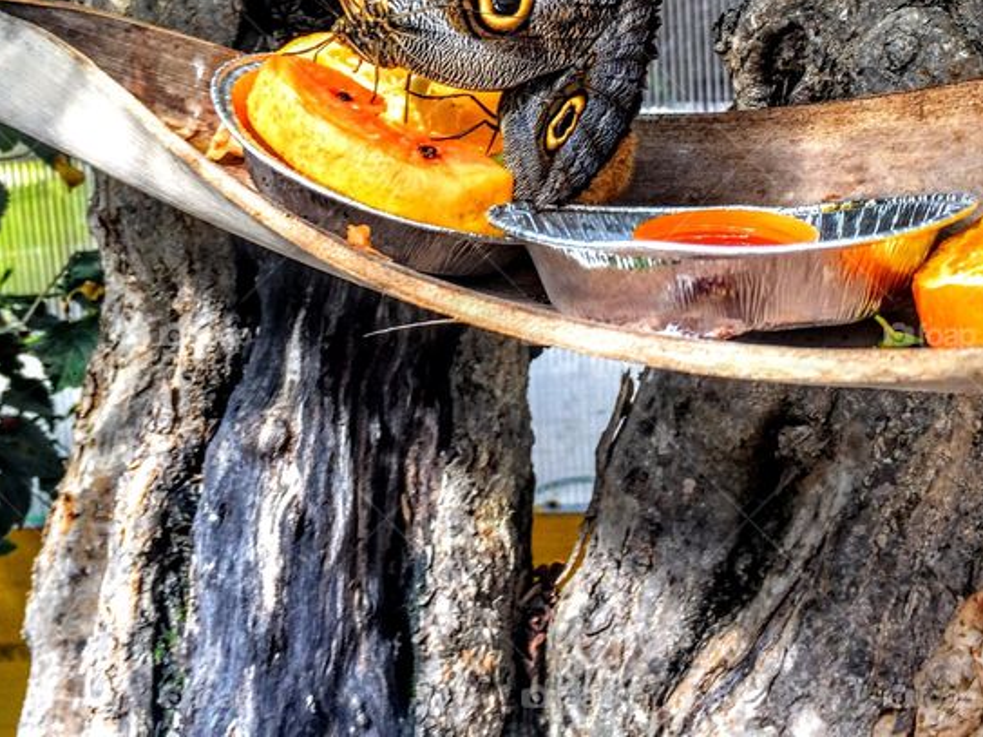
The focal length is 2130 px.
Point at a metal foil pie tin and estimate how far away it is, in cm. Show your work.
Position in the image: (732, 274)
Opposite edges: (540, 274), (974, 205)
Size in pixels = √((974 − 540)² + (274 − 205)²) = 439 px
Real size ≈ 8.2 cm
Distance from the camera = focal length × real size ÷ size in pixels = 2130 × 8.2 ÷ 439 = 39.8 cm
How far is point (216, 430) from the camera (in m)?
0.525
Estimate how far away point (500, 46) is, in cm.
40.8
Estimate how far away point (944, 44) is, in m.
0.448
